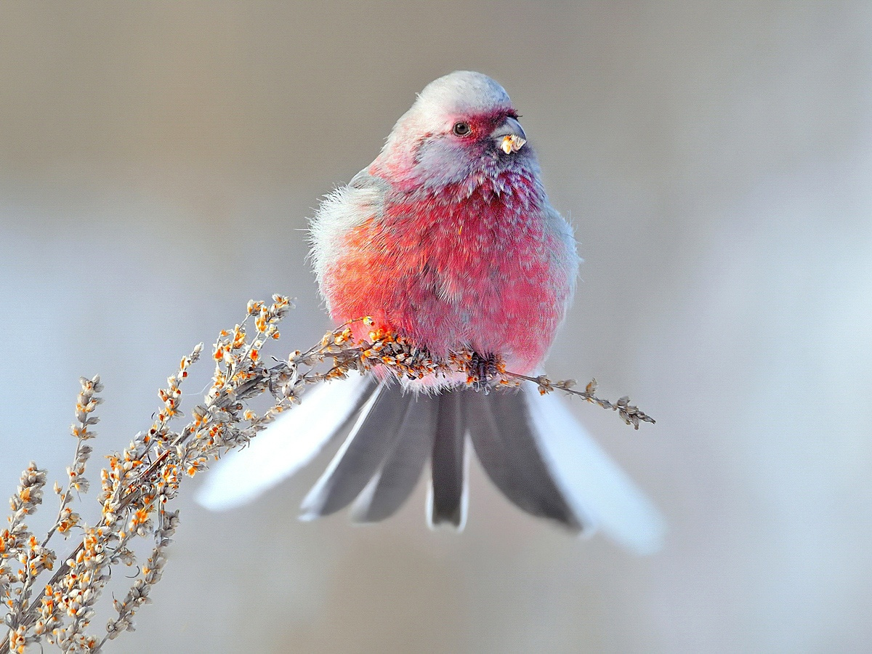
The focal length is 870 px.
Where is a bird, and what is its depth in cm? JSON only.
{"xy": [445, 297], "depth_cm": 23.9}
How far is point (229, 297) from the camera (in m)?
0.286
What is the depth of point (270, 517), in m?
0.280
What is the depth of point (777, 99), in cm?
28.4
